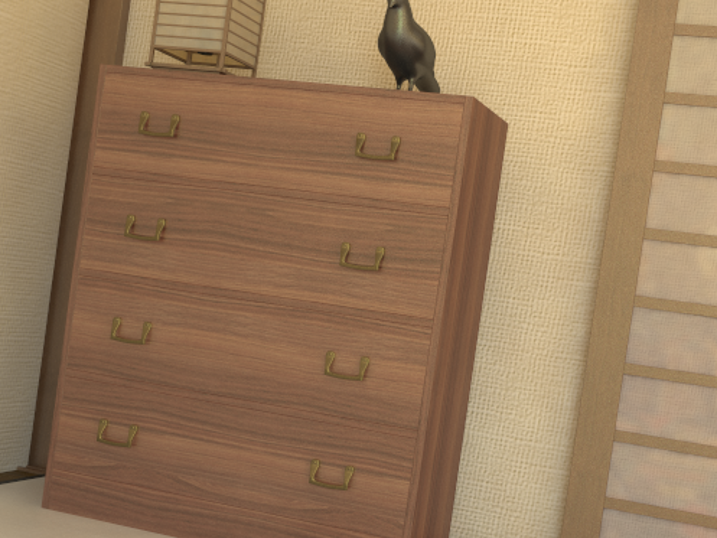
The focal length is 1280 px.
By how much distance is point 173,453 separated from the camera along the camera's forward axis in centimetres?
327

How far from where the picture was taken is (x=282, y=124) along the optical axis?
3.22 metres

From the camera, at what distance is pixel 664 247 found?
338cm

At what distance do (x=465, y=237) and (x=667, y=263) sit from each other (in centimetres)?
59

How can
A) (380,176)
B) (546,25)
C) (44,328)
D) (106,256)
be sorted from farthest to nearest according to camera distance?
(44,328) → (546,25) → (106,256) → (380,176)

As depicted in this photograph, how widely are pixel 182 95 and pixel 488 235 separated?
0.88 metres

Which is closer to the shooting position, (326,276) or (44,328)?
(326,276)

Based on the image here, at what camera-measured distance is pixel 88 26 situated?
4034mm

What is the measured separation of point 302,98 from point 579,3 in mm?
902

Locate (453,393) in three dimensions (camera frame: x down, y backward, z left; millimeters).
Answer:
(318, -3269, -244)

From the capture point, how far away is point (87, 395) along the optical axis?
11.0ft

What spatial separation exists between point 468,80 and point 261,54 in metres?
0.65

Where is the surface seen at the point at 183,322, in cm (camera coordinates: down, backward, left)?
(14, -328, 45)

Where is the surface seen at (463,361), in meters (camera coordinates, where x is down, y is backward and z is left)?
(0.24, -3.33, -0.27)

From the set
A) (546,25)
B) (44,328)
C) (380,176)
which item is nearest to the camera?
(380,176)

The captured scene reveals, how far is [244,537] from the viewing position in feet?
10.5

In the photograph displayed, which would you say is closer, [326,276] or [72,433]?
[326,276]

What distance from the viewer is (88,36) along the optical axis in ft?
13.2

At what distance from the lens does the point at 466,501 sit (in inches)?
142

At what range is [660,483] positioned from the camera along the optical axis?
3.35 metres

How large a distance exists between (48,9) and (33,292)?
0.85m

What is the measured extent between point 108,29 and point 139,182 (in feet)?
2.86
